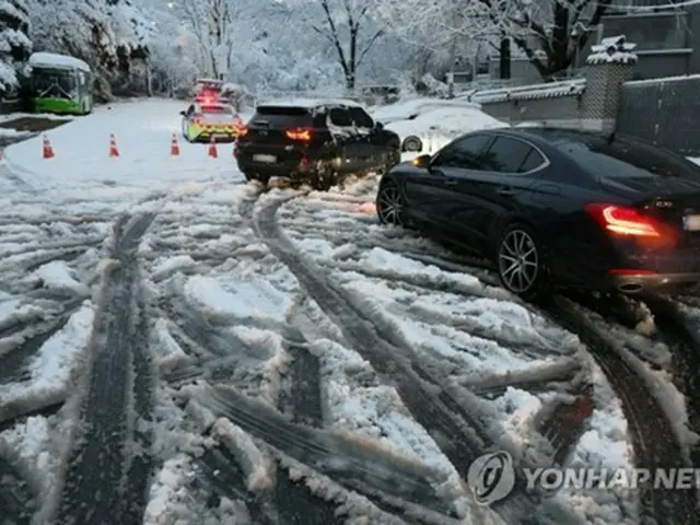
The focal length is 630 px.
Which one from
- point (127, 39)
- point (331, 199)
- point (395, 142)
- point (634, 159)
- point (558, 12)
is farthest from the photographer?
point (127, 39)

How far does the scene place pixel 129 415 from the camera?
354 cm

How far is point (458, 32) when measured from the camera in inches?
1038

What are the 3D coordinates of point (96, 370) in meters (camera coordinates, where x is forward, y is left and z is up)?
(4.08, 1.64, -0.70)

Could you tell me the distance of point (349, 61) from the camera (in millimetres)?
44781

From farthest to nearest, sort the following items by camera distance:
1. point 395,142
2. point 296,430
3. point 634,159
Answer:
point 395,142 → point 634,159 → point 296,430

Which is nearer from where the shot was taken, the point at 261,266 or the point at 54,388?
the point at 54,388

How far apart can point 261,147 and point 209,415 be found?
864 centimetres

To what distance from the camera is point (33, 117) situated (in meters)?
30.3

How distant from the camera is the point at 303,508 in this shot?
2805 mm

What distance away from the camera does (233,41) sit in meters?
49.5

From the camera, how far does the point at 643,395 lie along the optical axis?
3889 millimetres

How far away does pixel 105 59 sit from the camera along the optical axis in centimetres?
4456

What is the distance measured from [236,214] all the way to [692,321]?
630cm

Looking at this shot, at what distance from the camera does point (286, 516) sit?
2754mm

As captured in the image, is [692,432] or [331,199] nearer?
[692,432]

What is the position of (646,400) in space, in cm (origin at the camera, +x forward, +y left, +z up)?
(382, -180, -84)

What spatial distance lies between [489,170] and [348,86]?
123 feet

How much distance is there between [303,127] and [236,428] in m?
8.67

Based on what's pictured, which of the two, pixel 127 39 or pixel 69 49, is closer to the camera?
pixel 69 49

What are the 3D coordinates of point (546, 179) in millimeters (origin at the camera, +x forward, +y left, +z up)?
(5574, -1735, 730)

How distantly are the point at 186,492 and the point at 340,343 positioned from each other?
1860 millimetres

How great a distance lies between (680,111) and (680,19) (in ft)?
43.4
